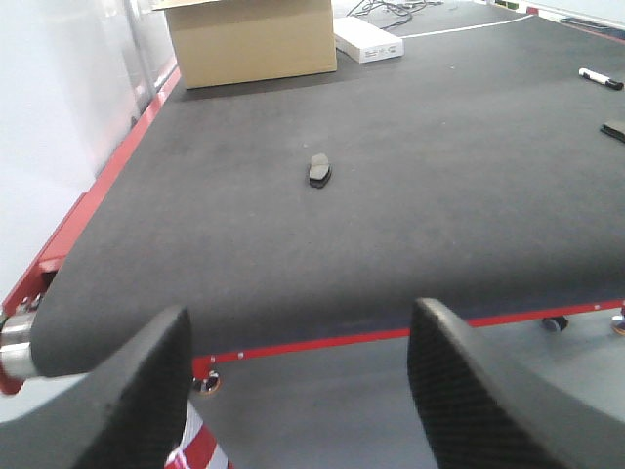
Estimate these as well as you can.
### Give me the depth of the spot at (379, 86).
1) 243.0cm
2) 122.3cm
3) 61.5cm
2

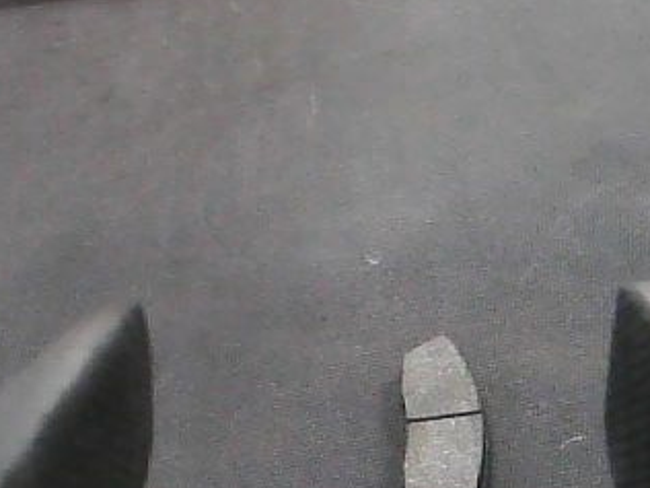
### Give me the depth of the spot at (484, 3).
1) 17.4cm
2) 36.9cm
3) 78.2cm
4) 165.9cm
3

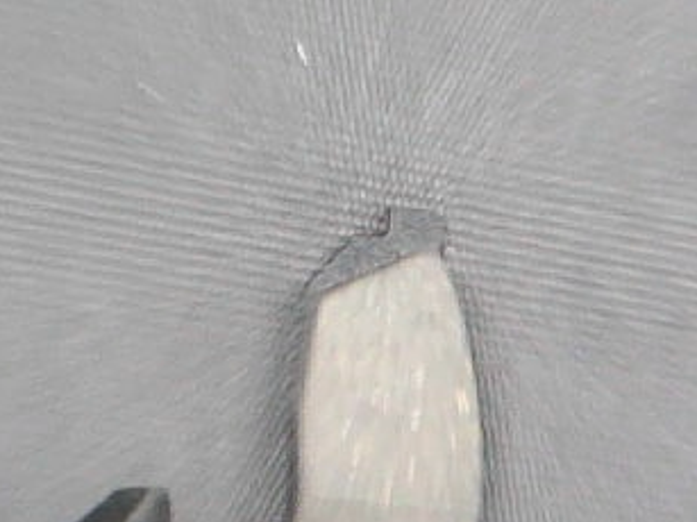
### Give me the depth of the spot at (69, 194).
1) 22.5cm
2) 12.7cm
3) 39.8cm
1

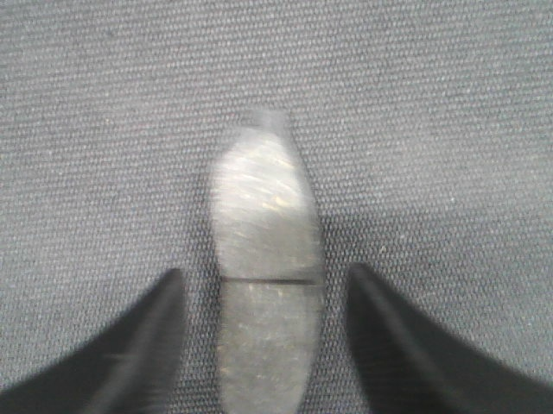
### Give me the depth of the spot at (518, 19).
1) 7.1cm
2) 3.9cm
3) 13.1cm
3

